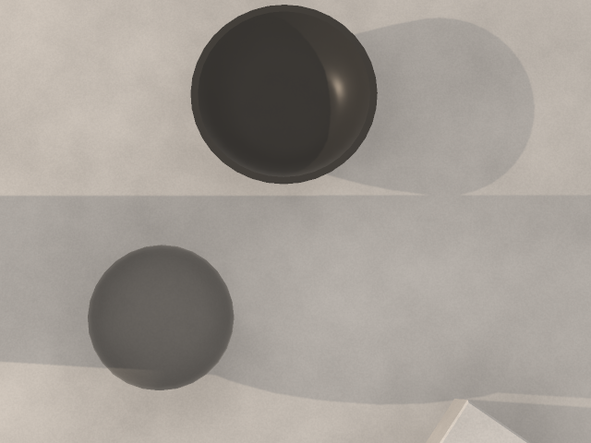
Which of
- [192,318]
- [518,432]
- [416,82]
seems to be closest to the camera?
[192,318]

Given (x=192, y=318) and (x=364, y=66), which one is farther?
(x=364, y=66)

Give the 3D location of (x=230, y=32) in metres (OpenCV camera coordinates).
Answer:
(-0.027, -0.079, 0.396)

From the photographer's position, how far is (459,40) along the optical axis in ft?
1.376

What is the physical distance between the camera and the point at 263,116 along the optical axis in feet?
1.343

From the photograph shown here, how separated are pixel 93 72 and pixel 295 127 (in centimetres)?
9.3

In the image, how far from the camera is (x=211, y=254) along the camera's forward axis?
0.403 meters

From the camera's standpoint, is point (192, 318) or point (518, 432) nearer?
point (192, 318)

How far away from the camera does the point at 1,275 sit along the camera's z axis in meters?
0.402

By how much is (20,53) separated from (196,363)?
0.549 ft

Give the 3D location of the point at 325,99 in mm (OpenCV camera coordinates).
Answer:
(13, -53, 411)

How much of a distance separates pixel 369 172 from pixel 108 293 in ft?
0.417

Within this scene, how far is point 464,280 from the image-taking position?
40.1 centimetres

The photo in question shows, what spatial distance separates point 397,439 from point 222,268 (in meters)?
0.102

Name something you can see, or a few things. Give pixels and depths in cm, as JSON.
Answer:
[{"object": "bowl", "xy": [283, 94], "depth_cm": 41.1}]

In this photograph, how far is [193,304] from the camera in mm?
347

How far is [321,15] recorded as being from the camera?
396 mm

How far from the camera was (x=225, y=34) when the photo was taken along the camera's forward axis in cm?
39.5
